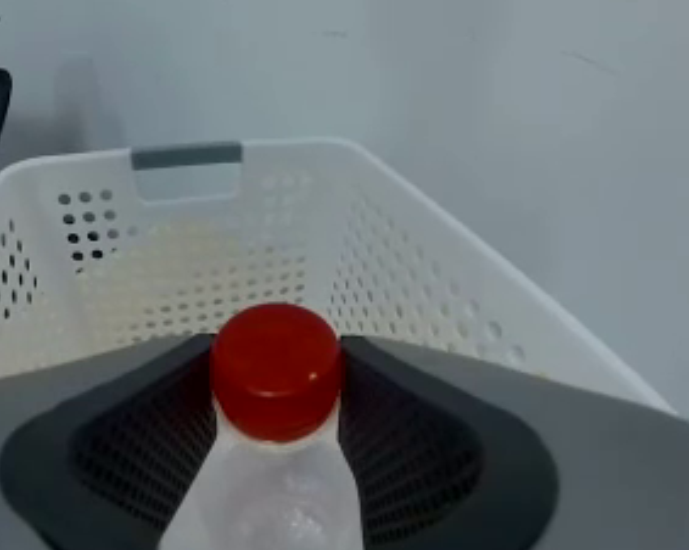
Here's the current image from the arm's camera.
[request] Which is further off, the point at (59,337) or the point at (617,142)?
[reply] the point at (617,142)
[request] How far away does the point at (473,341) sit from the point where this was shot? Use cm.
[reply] approx. 20.4 cm
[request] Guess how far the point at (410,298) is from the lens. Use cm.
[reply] approx. 24.9 cm
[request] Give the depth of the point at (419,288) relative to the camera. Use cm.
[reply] approx. 24.0 cm
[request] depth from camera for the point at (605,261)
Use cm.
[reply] approx. 67.2 cm
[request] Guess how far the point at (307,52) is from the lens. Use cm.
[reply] approx. 65.4 cm
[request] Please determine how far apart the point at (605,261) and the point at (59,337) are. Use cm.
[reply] approx. 83.3 cm
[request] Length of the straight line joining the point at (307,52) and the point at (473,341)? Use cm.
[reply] approx. 67.4 cm
